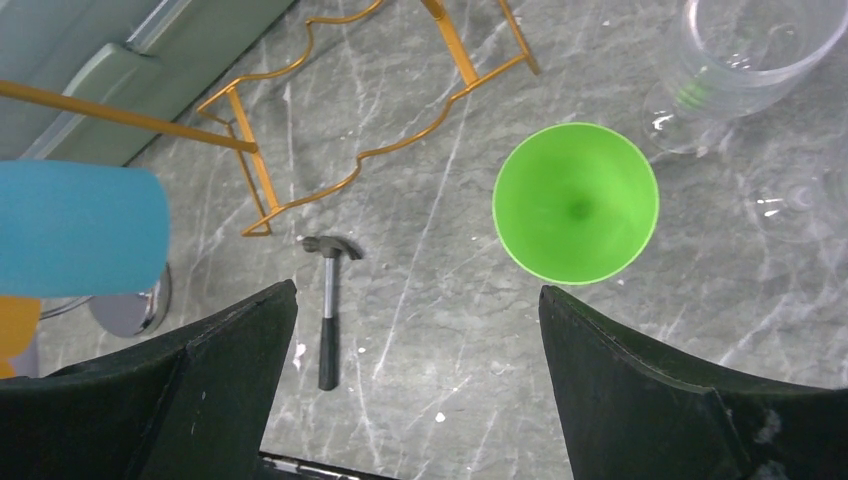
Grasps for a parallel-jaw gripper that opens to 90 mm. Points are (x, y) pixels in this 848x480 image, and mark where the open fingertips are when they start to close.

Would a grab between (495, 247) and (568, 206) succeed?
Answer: Yes

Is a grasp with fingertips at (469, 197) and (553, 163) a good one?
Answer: No

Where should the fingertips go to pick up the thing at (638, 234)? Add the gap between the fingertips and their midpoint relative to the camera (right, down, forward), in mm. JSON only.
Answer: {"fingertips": [[571, 286], [633, 138]], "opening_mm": 90, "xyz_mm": [97, -13, 247]}

